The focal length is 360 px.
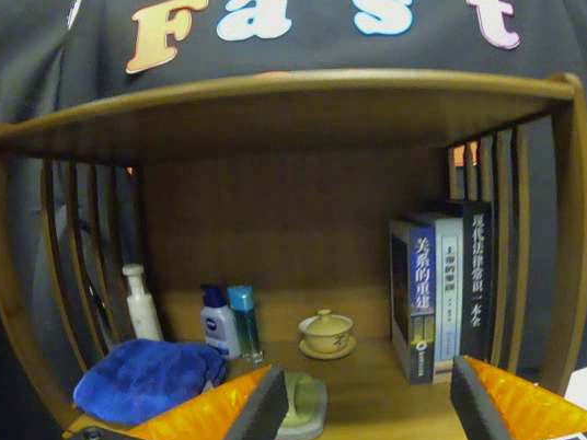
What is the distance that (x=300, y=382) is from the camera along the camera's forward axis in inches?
16.26

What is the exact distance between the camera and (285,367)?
518 millimetres

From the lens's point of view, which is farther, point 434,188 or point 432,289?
point 434,188

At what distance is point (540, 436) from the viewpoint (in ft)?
0.209

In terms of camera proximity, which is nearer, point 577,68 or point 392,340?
point 392,340

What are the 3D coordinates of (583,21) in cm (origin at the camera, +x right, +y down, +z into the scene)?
(96.7, -84.5, 76.1)

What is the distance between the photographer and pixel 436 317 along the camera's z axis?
39.3 cm

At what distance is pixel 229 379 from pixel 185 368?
109 mm

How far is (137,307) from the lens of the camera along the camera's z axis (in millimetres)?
528

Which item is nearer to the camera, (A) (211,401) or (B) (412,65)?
(A) (211,401)

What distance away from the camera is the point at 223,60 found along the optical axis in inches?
36.77

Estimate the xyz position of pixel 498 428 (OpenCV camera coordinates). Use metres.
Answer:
(0.055, 0.071, 0.074)

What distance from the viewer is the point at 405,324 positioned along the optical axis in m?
0.432

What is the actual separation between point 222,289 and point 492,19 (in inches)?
45.19

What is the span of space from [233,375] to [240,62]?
889mm

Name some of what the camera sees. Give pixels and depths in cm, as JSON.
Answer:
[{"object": "saucer", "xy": [327, 356], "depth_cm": 51.7}, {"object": "white bottle", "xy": [139, 303], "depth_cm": 53.0}, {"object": "pale round dish", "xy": [303, 405], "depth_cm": 36.8}, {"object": "blue cloth", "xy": [145, 377], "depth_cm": 39.2}]

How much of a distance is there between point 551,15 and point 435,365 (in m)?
1.303

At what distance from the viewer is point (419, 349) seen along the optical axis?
0.404m
